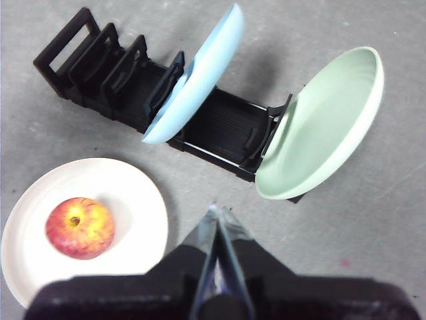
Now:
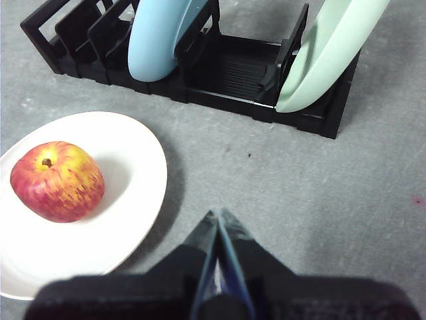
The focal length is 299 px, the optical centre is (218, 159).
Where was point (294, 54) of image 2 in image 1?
[275, 120]
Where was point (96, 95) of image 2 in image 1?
[101, 129]
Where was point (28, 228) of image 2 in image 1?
[51, 257]
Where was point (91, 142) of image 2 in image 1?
[100, 182]
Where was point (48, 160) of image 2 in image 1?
[76, 218]
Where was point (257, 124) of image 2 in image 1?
[239, 181]
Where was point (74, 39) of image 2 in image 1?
[83, 76]
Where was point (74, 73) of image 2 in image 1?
[80, 103]
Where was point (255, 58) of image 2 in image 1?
[244, 114]
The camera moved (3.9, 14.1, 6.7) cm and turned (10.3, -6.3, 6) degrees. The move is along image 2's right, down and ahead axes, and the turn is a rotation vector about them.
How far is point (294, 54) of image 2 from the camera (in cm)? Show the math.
Same point in image 1: (275, 120)
Lens distortion: small
Without the rotation = (275, 120) rotated by (-10.3, 6.3, -6) degrees = (308, 166)
Disparity in y = 166 − 54 = 112 px
Pixels from centre = 166 − 159 = 7 px
Depth = (focal length × move down − pixels from centre × move ahead) / disparity = (299 × 14.1 − 7 × 6.7) / 112 = (4215.9 − 46.9) / 112 = 4169 / 112 = 37.2 cm
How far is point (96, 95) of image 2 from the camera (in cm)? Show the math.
Same point in image 1: (101, 129)
Lens distortion: small
Without the rotation = (101, 129) rotated by (-10.3, 6.3, -6) degrees = (138, 193)
Disparity in y = 193 − 95 = 98 px
Pixels from centre = 193 − 159 = 34 px
Depth = (focal length × move down − pixels from centre × move ahead) / disparity = (299 × 14.1 − 34 × 6.7) / 98 = (4215.9 − 227.8) / 98 = 3988.1 / 98 = 40.7 cm
